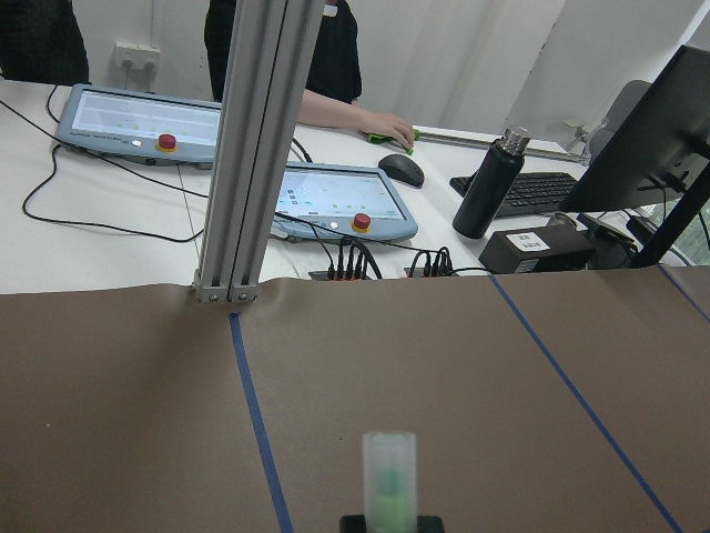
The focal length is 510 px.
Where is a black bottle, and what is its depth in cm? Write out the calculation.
Position in the image: (489, 185)
Edge pixels: (461, 234), (521, 127)
Span in pixels = √((521 − 461)² + (234 − 127)²) = 123 px
Physical span ≈ 23.1 cm
Depth = focal length × physical span / span in pixels = 510 × 23.1 / 123 = 95.8 cm
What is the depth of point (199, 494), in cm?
41.8
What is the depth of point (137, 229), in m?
0.785
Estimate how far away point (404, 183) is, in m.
1.135
